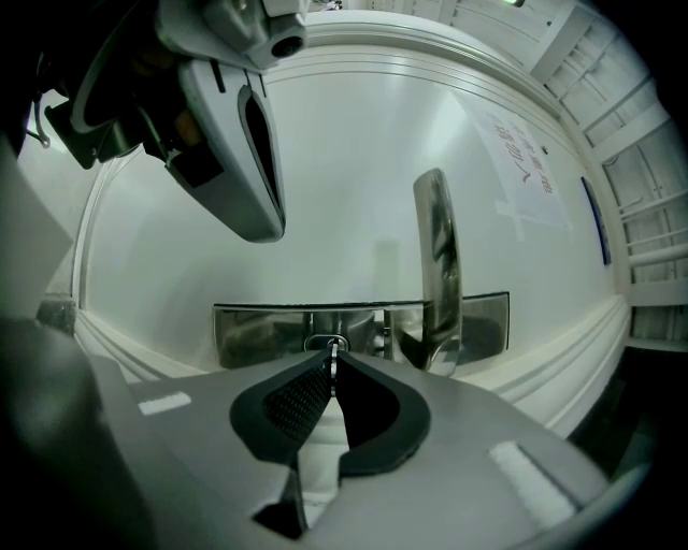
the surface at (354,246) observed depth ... 15 cm
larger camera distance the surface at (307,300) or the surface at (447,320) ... The surface at (307,300)
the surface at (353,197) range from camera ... 16 cm
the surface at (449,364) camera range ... 8 cm
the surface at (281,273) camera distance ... 15 cm
